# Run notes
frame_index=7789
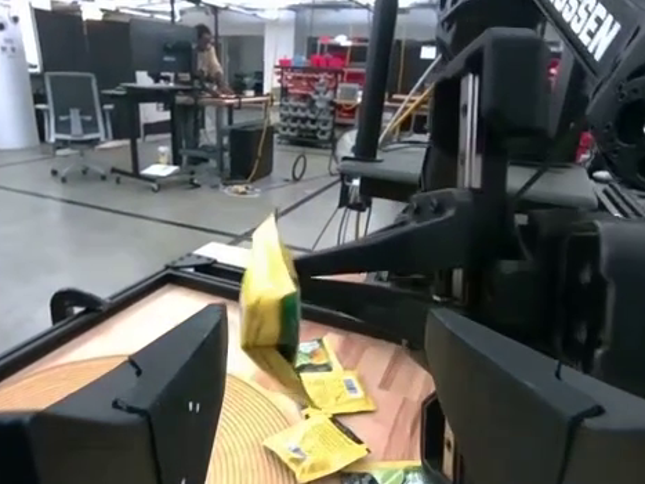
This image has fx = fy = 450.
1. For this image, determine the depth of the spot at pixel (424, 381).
0.504 m
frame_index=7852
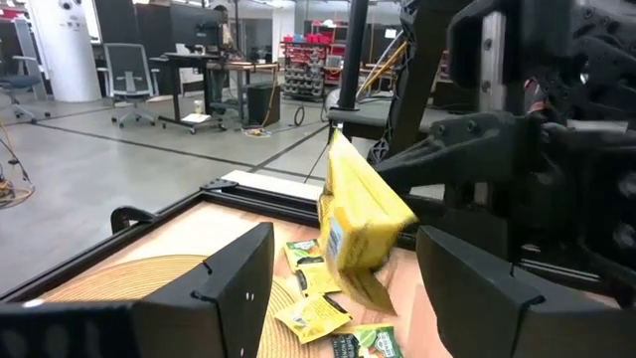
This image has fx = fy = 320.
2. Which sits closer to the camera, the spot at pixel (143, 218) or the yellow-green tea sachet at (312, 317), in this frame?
The yellow-green tea sachet at (312, 317)
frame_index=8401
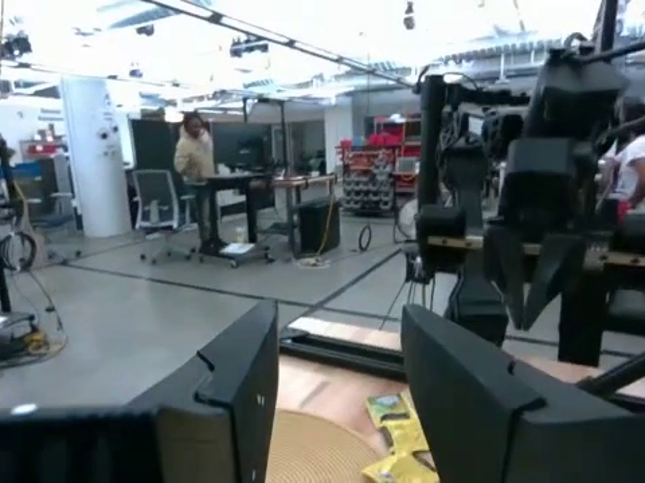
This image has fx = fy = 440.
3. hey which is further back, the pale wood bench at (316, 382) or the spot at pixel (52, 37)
The spot at pixel (52, 37)
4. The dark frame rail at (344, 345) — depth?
0.836 m
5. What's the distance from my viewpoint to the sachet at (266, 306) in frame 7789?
0.119 m
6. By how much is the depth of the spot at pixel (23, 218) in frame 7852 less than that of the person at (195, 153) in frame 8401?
2.358 m
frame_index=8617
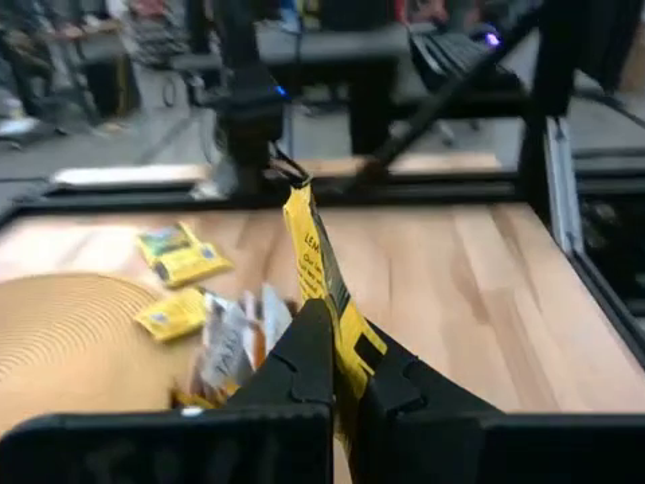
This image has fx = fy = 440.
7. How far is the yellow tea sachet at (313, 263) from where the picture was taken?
0.110 m
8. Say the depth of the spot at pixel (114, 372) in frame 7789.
0.068 m
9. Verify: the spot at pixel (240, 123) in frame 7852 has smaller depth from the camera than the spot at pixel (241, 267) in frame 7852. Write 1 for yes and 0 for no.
0
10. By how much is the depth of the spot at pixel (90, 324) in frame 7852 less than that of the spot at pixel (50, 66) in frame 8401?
5.282 m
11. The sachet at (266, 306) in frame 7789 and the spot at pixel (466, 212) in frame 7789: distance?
0.083 m
